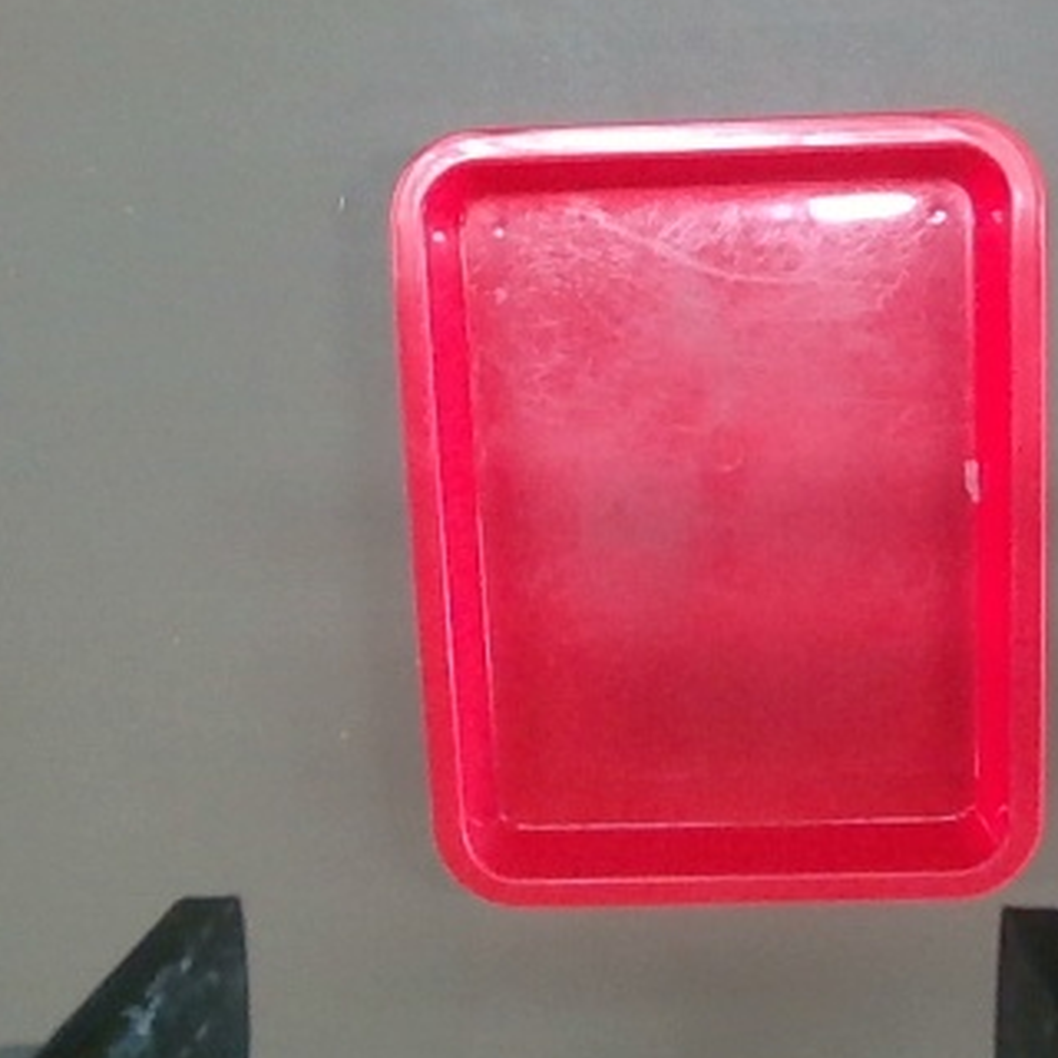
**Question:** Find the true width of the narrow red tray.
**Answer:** 267 mm

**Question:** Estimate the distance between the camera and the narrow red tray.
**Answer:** 522 mm

